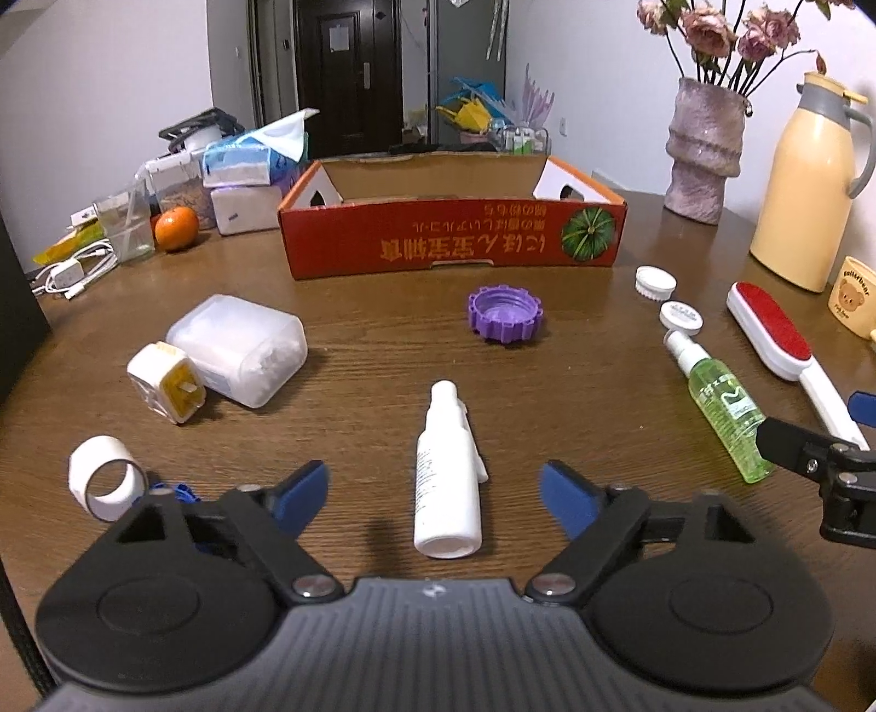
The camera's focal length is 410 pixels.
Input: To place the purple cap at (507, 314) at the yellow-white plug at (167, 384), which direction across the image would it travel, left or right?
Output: left
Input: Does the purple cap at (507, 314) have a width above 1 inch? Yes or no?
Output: yes
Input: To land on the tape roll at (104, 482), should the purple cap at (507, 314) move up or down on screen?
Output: down
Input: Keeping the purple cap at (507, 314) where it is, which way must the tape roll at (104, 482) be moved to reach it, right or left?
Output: right
